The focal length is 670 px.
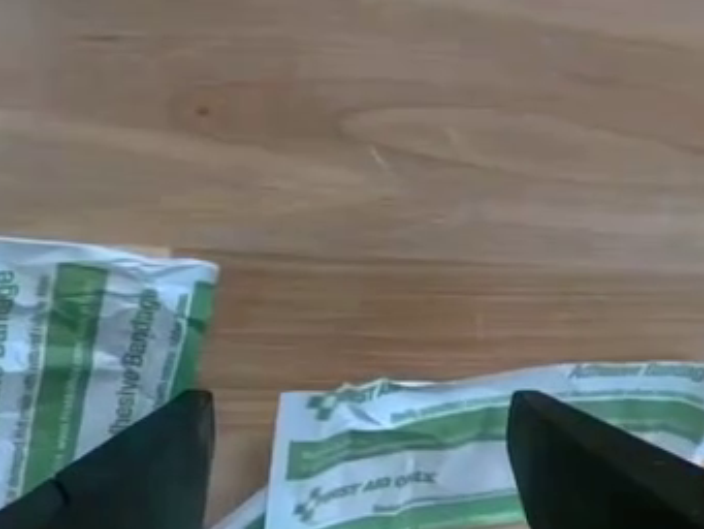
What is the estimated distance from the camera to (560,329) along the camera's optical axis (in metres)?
0.105

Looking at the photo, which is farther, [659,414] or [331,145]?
[659,414]

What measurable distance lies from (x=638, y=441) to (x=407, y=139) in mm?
48

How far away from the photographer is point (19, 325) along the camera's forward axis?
0.264 feet

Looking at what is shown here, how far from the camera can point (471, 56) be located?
0.086 m

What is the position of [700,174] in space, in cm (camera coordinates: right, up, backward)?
(5.1, 1.3, -10.2)

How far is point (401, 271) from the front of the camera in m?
0.093

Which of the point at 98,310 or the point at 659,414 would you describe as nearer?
the point at 98,310

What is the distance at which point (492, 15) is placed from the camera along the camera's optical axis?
0.085 meters

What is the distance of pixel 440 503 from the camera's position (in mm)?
109

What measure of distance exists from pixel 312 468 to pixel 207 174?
0.047m

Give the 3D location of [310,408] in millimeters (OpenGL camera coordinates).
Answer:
(-6, -21, -96)

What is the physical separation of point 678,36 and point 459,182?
0.115 ft

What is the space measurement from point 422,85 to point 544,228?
0.092 ft

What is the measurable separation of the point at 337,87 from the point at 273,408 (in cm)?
4.5

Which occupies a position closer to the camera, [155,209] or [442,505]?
[155,209]

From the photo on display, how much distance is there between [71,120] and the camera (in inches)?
2.94

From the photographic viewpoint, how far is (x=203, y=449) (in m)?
0.093

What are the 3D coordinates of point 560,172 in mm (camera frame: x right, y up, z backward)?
(29, 13, -95)

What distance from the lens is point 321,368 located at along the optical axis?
9.5 centimetres
